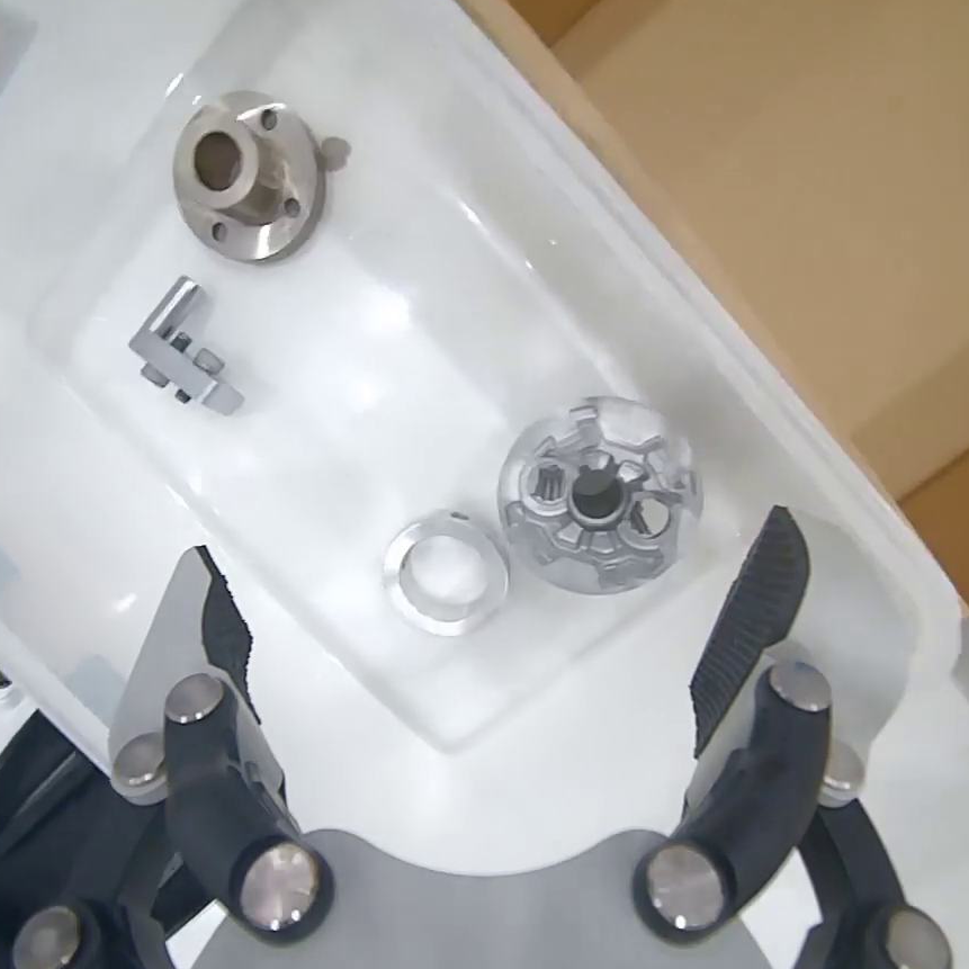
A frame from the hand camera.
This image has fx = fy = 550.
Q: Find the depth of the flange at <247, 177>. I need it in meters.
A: 0.182
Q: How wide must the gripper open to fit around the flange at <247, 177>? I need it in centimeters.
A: 5.5
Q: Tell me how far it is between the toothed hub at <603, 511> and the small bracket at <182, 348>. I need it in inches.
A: 7.1
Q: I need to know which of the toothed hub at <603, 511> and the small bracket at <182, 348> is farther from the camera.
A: small bracket
